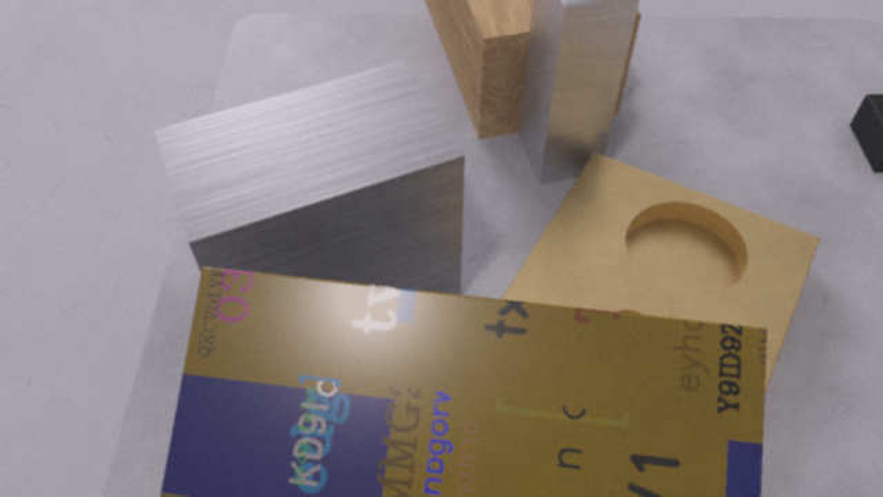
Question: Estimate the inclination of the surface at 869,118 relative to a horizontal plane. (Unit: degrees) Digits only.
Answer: 89

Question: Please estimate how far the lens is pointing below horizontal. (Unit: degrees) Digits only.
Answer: 52

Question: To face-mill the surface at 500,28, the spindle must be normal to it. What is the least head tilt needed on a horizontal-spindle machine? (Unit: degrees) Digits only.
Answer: 89

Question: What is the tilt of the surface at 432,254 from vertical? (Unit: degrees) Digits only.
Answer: 0

